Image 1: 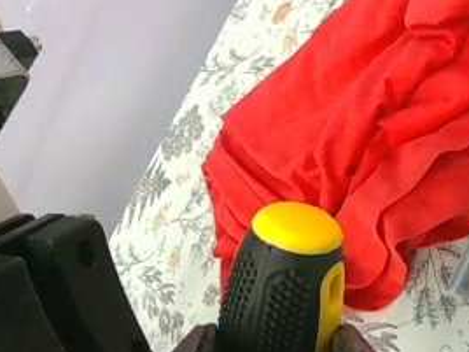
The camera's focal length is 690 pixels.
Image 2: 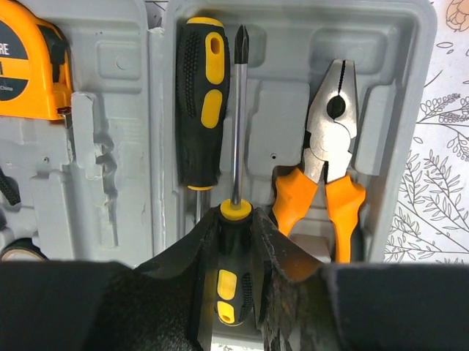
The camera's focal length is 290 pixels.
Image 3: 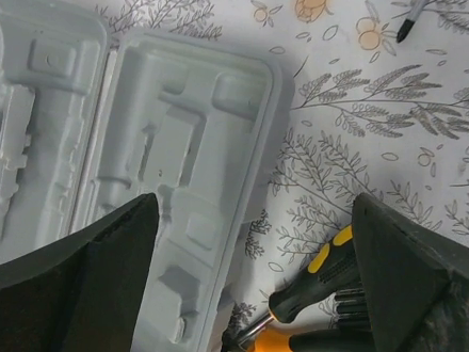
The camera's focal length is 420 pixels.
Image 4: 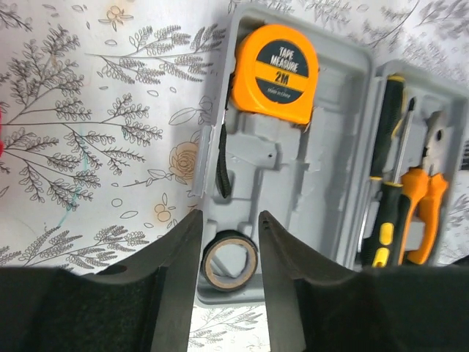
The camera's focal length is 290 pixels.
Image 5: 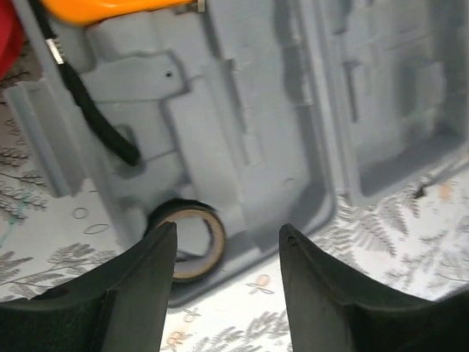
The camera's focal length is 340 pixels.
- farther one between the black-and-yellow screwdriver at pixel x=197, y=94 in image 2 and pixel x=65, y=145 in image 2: Pixel x=65, y=145 in image 2
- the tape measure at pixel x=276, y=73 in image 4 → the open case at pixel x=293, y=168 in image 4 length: 7 cm
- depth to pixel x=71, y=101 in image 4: 17 cm
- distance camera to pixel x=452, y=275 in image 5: 32 cm
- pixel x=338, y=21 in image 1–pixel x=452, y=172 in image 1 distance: 18 cm
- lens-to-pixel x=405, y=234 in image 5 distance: 27 cm
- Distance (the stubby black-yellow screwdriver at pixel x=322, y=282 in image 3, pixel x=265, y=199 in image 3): 6 cm
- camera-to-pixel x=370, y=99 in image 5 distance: 22 cm
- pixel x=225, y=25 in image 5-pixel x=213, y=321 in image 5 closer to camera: Pixel x=225, y=25 in image 5
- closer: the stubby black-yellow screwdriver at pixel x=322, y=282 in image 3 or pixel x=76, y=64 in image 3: The stubby black-yellow screwdriver at pixel x=322, y=282 in image 3
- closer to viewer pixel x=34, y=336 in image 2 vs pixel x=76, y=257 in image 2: Pixel x=34, y=336 in image 2
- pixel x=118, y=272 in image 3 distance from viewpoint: 11 cm
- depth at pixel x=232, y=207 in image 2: 13 cm
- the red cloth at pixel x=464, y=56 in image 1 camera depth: 38 cm
